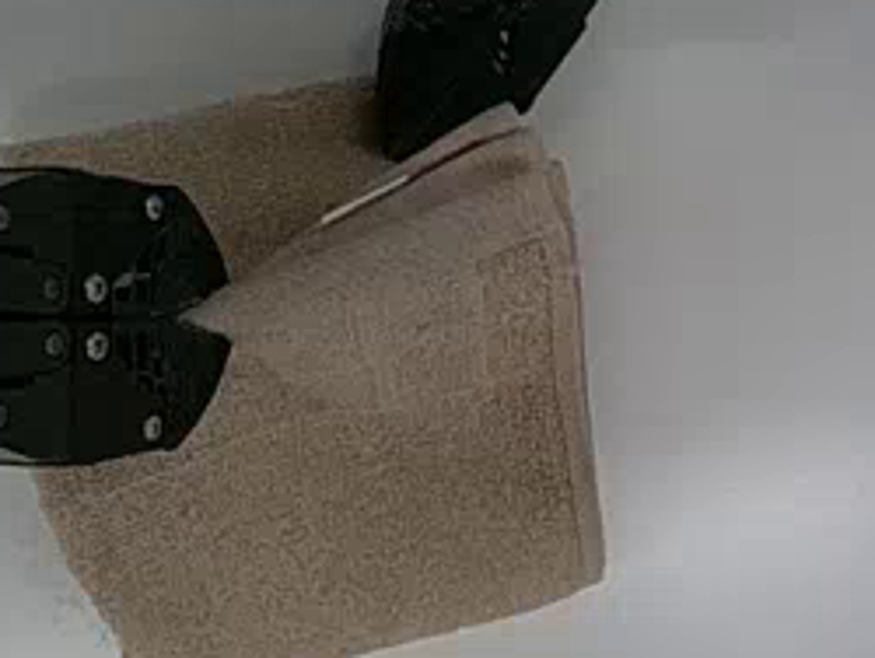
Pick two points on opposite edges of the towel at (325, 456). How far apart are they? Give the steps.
Physical size ≈ 20.9 cm
Edges: (255, 100), (365, 652)
Apparent size = sqrt((365 - 255)^2 + (652 - 100)^2) = 563 px
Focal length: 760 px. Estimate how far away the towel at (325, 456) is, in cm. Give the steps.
Depth = focal length * physical size / apparent size = 760 * 20.9 / 563 = 28.2 cm
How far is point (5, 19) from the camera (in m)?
0.243
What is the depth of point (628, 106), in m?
0.301
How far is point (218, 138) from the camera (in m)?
0.261
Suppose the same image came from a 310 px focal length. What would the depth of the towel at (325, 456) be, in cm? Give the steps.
Depth = focal length * physical size / apparent size = 310 * 20.9 / 563 = 11.5 cm
